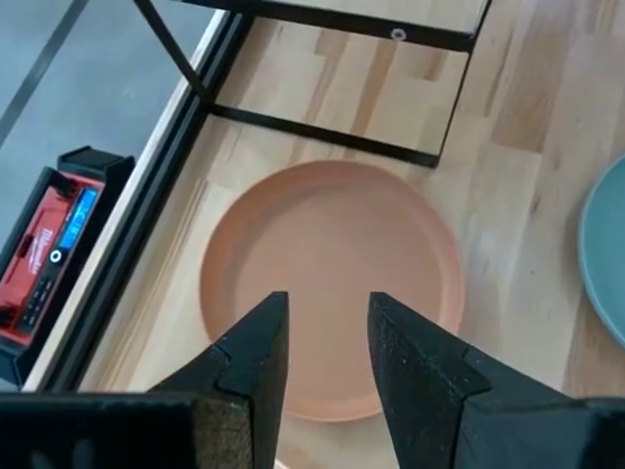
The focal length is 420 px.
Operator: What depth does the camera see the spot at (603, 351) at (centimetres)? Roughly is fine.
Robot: approx. 28cm
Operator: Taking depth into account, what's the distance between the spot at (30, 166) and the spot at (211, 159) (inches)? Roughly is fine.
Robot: approx. 57in
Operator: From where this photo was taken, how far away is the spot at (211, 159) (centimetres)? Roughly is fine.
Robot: approx. 36cm
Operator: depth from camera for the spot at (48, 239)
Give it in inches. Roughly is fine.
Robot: approx. 35in
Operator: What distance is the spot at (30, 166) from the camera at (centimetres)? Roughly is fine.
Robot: approx. 146cm
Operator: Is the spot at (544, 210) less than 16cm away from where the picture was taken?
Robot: no
